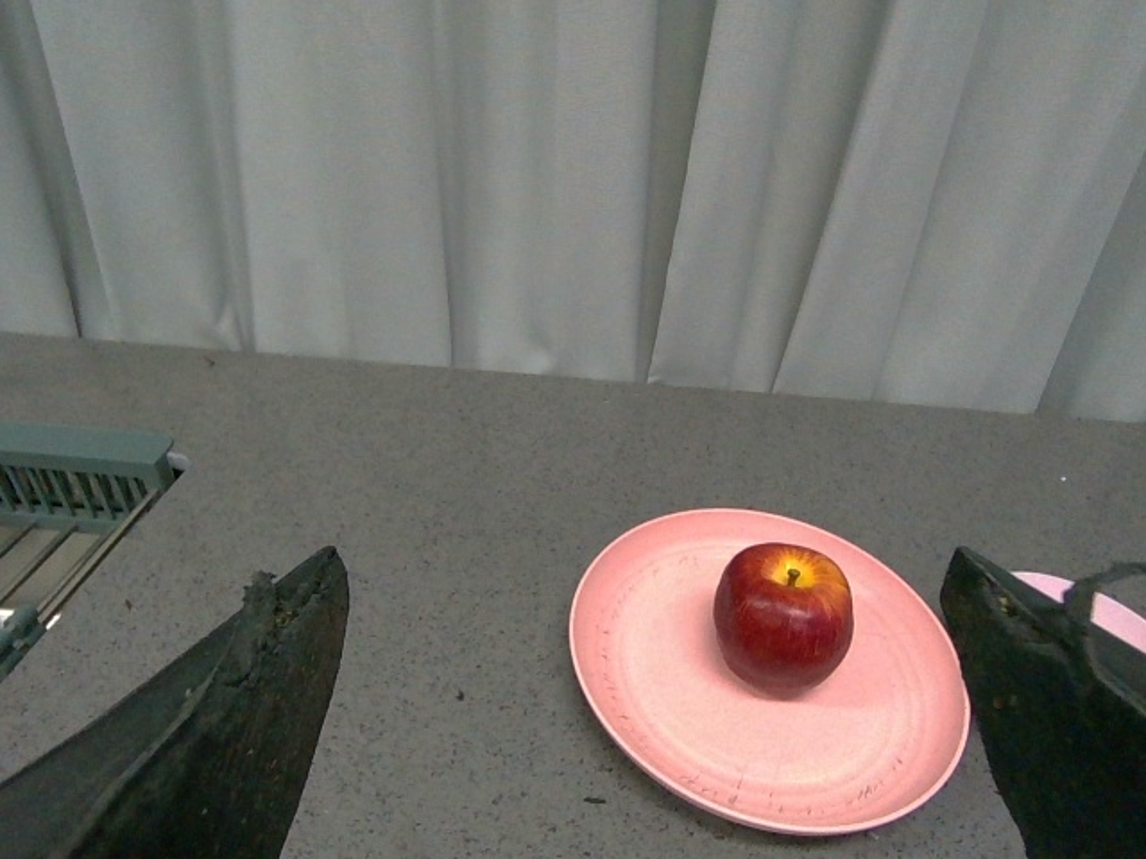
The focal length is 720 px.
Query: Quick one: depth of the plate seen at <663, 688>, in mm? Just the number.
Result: 414
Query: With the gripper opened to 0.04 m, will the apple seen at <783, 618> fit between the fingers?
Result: no
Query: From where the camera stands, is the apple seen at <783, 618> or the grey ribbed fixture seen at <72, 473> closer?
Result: apple
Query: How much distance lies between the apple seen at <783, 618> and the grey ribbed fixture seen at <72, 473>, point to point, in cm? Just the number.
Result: 58.5
